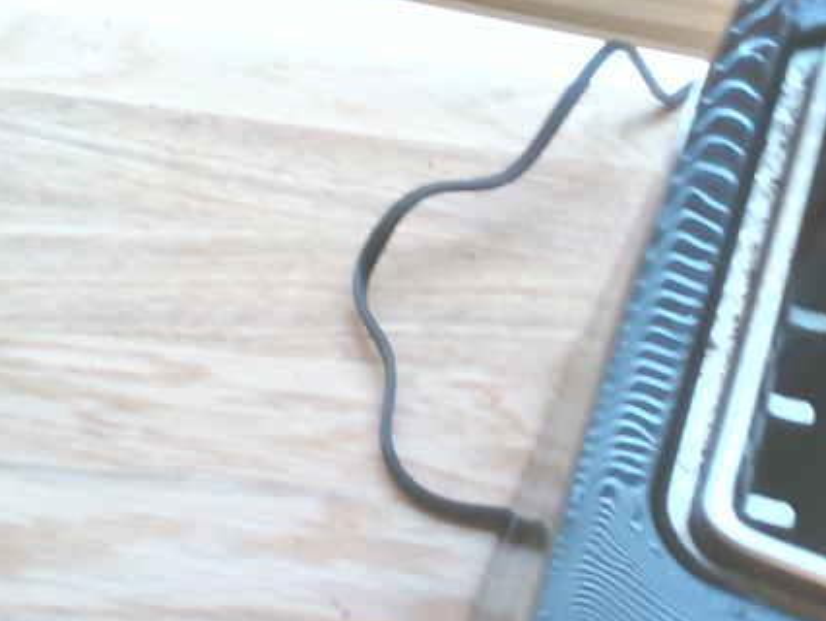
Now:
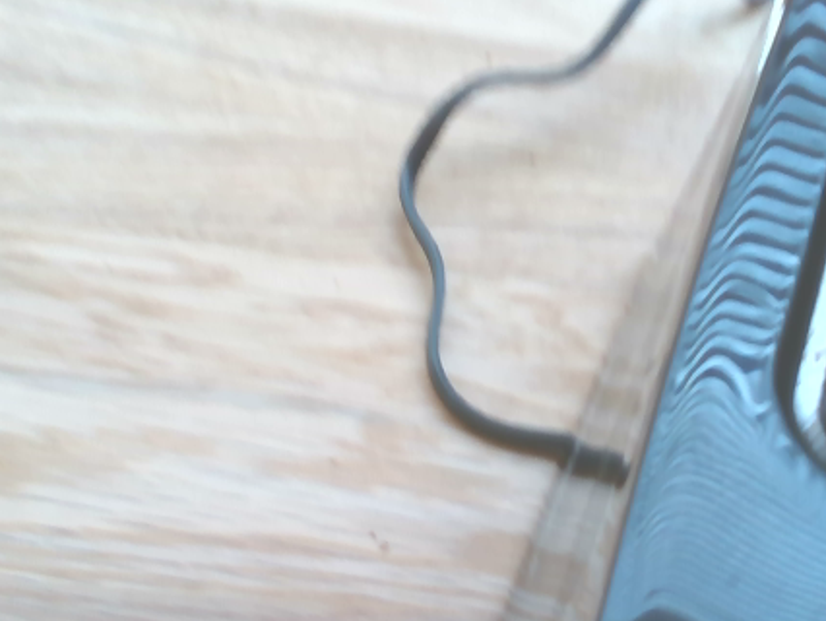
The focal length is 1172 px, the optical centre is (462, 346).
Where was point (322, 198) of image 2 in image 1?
[283, 299]
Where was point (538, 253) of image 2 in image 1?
[477, 343]
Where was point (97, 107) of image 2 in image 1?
[79, 221]
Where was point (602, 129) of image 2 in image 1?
[531, 227]
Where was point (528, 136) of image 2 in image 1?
[466, 236]
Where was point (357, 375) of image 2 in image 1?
[318, 459]
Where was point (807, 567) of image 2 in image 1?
out of view
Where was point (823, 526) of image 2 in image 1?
[685, 608]
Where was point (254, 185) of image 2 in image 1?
[222, 288]
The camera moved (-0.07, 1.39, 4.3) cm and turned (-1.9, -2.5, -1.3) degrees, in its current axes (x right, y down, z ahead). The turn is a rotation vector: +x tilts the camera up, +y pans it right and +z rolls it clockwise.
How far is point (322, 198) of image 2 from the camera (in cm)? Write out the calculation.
Same point in image 1: (283, 299)
Lens distortion: small
Without the rotation = (283, 299) rotated by (1.9, 2.5, 1.3) degrees = (336, 257)
Shift in y = 257 - 198 = 59 px
Pixels from centre = 257 - 346 = -89 px
Depth = (focal length * move down - pixels from centre * move ahead) / shift = (1172 * 1.39 - (-89) * 4.3) / 59 = (1629.08 - (-382.7)) / 59 = 2011.78 / 59 = 34.1 cm
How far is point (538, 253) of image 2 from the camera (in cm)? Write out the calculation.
Same point in image 1: (477, 343)
Lens distortion: small
Without the rotation = (477, 343) rotated by (1.9, 2.5, 1.3) degrees = (529, 305)
Shift in y = 305 - 253 = 52 px
Pixels from centre = 305 - 346 = -41 px
Depth = (focal length * move down - pixels from centre * move ahead) / shift = (1172 * 1.39 - (-41) * 4.3) / 52 = (1629.08 - (-176.3)) / 52 = 1805.38 / 52 = 34.7 cm
